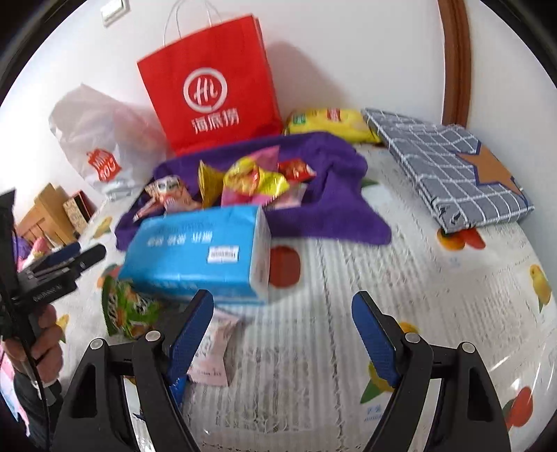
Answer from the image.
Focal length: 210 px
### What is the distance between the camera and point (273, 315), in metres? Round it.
About 0.18 metres from the camera.

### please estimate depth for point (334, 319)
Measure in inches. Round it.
The camera is 7 inches from point (334, 319).

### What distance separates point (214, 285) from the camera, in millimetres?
It's roughly 159 millimetres from the lens.

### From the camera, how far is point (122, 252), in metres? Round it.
0.28 metres, roughly.

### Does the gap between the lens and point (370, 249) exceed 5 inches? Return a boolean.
True

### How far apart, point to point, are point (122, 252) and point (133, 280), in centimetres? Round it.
Around 16 centimetres, point to point.

